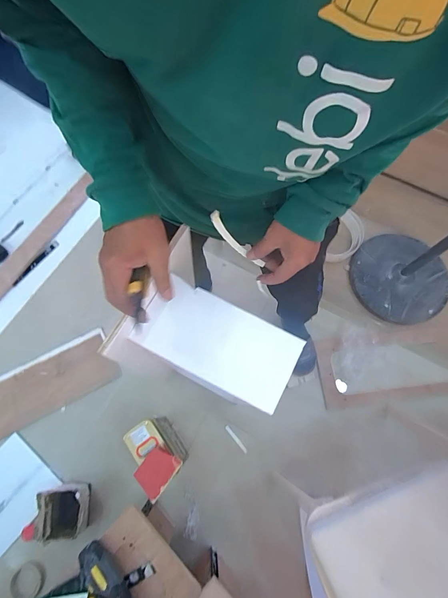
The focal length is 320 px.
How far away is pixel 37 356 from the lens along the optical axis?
1.131 meters

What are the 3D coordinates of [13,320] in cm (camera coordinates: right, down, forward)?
(-79.3, 7.9, 119.1)

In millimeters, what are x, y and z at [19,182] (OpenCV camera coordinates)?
(-889, -506, 1371)

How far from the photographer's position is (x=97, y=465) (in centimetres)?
102.5

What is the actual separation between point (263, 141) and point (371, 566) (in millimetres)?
865

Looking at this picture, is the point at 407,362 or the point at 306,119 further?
the point at 407,362

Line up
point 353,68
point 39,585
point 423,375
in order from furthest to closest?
1. point 423,375
2. point 39,585
3. point 353,68

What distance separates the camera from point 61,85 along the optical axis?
0.320 meters

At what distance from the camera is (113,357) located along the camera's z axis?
1113 mm

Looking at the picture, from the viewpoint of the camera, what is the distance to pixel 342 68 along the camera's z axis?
20.8 centimetres

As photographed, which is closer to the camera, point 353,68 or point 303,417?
point 353,68

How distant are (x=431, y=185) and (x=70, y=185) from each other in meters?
1.686

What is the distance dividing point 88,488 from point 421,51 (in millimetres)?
1214

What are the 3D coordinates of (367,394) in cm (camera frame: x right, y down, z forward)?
(49.0, 32.5, 107.5)

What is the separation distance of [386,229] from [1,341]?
1.669 m

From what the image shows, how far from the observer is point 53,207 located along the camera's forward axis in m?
1.337

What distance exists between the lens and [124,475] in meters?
1.012

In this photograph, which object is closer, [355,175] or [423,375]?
[355,175]

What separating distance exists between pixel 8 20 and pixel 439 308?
1.386m

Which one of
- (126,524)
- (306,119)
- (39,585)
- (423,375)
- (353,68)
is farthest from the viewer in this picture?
(423,375)

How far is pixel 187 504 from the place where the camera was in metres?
0.982

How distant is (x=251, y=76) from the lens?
232 millimetres

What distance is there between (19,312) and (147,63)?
121.2cm
